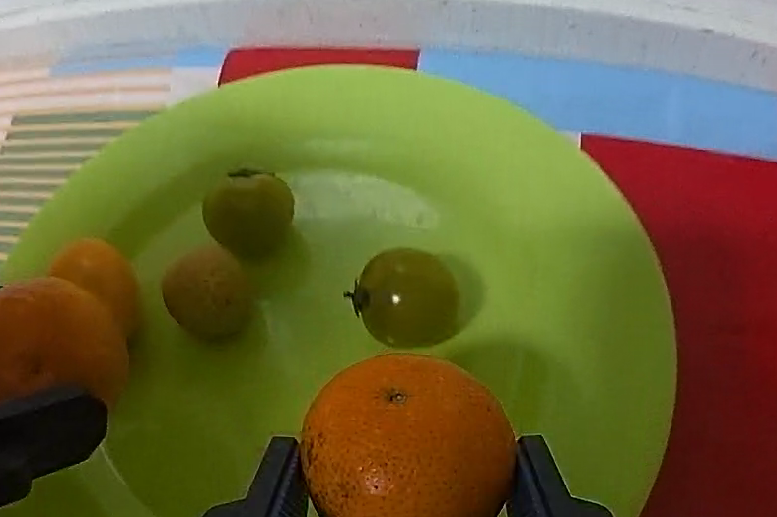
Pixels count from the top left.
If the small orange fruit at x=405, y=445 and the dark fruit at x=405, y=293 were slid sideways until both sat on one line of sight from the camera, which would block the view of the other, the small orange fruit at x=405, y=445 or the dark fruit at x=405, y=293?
the small orange fruit
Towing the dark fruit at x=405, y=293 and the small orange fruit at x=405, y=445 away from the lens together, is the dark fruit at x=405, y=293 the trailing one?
no
